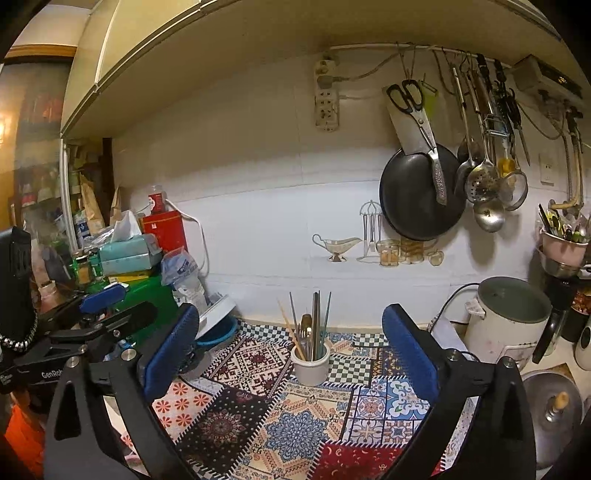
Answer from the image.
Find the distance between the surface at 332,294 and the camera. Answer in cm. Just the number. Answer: 65.3
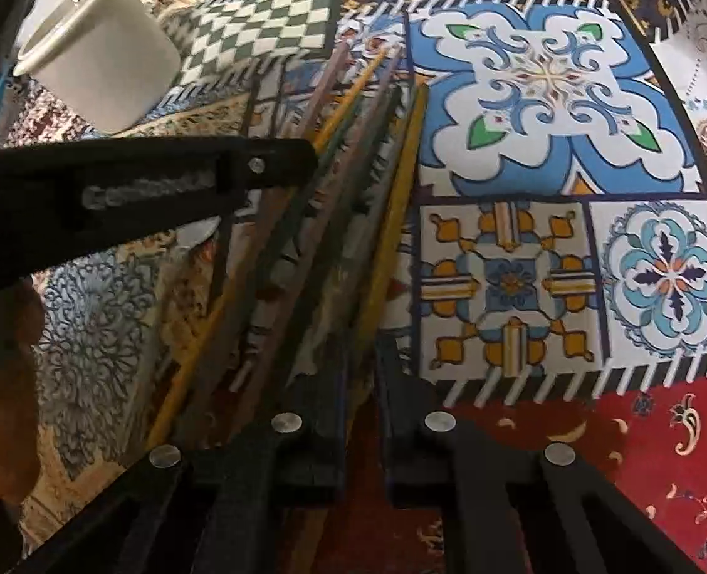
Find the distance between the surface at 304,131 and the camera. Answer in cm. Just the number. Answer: 16.6
